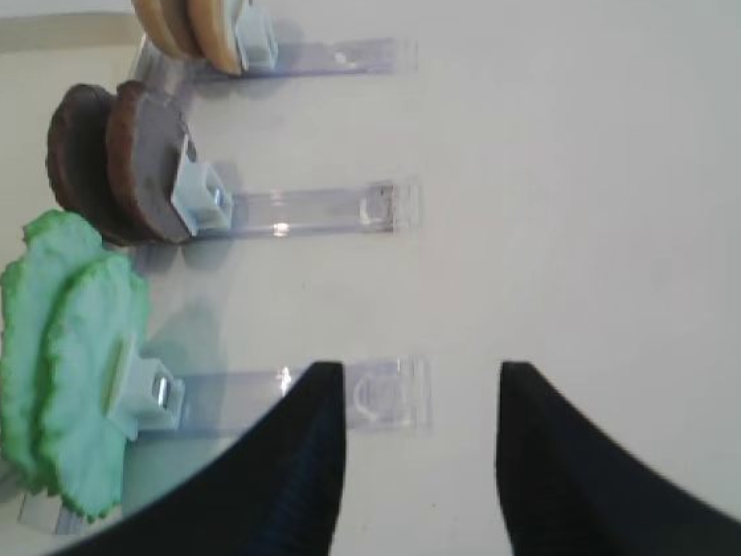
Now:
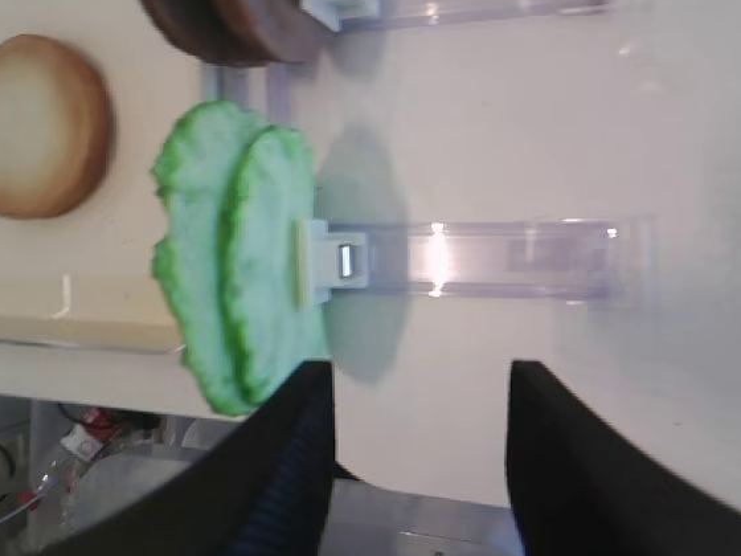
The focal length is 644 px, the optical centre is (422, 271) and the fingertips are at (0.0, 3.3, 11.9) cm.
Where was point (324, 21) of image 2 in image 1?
[185, 222]
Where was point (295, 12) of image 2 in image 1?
[166, 202]
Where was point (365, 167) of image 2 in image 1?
[196, 333]
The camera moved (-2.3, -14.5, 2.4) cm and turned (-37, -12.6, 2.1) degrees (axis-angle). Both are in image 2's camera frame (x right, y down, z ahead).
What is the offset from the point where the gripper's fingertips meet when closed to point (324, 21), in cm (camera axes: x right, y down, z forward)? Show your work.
Match in image 1: (185, 222)
Lens distortion: small
With the camera's turn undone = (185, 222) rotated by (37, 12.6, -2.1) degrees = (283, -265)
Parallax in y = -265 − 21 = -286 px
Pixels from centre = -265 − 271 = -536 px
Depth = (focal length × move down − pixels from centre × move ahead) / parallax = (644 × (-14.5) − (-536) × 2.4) / (-286) = (-9338 − (-1286.4)) / (-286) = -8051.6 / (-286) = 28.2 cm
Right of the camera = (x − centre x) × depth / focal length = (324 − 422) × 28.2 / 644 = -4.3 cm
Down from the camera = (y − centre y) × depth / focal length = (21 − 271) × 28.2 / 644 = -10.9 cm
From the fingertips = (right, down, depth) − fingertips = (-4.3, -10.9, 28.2) − (0.0, 3.3, 11.9) = (-4.3, -14.2, 16.3) cm
Is that point where the fingertips would close? no
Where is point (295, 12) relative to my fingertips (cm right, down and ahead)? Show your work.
Match in image 1: (166, 202)
Lens distortion: small
With the camera's turn undone = (166, 202) rotated by (37, 12.6, -2.1) degrees = (255, -294)
Parallax in y = -294 − 12 = -306 px
Pixels from centre = -294 − 271 = -565 px
Depth = (focal length × move down − pixels from centre × move ahead) / parallax = (644 × (-14.5) − (-565) × 2.4) / (-306) = (-9338 − (-1356)) / (-306) = -7982 / (-306) = 26.1 cm
Right of the camera = (x − centre x) × depth / focal length = (295 − 422) × 26.1 / 644 = -5.1 cm
Down from the camera = (y − centre y) × depth / focal length = (12 − 271) × 26.1 / 644 = -10.5 cm
From the fingertips = (right, down, depth) − fingertips = (-5.1, -10.5, 26.1) − (0.0, 3.3, 11.9) = (-5.1, -13.8, 14.2) cm
Is that point where the fingertips would close? no
